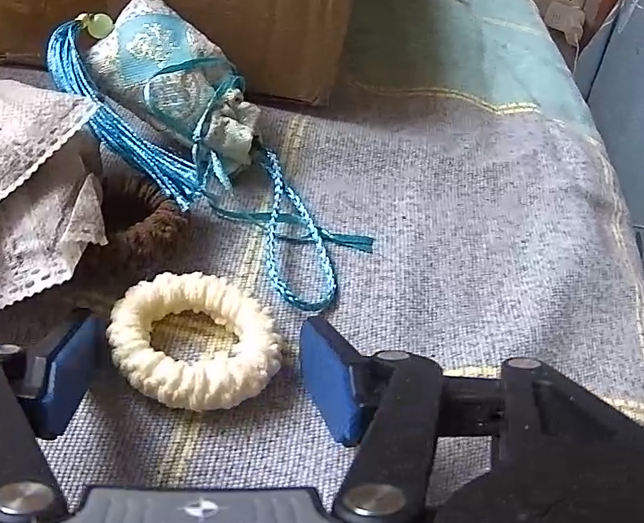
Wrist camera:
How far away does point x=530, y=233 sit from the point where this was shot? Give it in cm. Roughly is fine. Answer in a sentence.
Point x=530, y=233 is at a depth of 22 centimetres.
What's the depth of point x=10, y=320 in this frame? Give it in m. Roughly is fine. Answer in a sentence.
Seen from the camera, point x=10, y=320 lies at a depth of 0.16 metres.
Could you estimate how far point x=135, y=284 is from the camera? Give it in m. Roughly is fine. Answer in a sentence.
In camera coordinates, point x=135, y=284 has a depth of 0.17 metres.
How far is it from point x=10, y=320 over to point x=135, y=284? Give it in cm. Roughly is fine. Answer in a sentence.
The 3D distance between point x=10, y=320 and point x=135, y=284 comes to 4 centimetres.
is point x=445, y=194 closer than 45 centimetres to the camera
yes
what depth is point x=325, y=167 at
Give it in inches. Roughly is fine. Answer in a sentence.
The depth of point x=325, y=167 is 9 inches.
